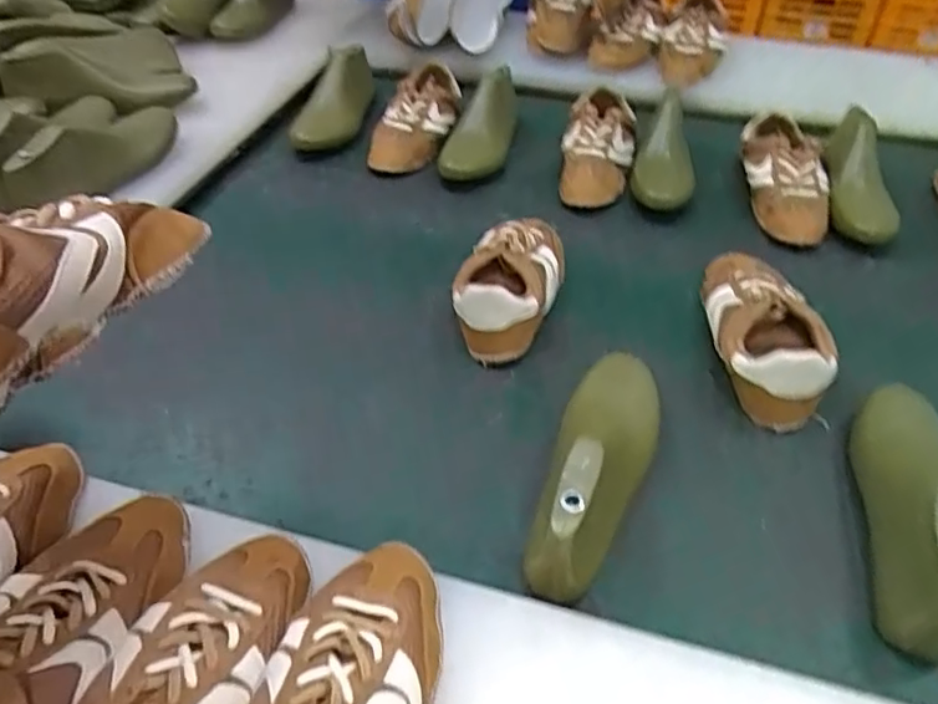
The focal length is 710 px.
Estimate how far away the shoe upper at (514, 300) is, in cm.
74.3
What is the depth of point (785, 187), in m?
0.873
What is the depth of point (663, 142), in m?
0.887
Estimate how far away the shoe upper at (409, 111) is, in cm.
98.2
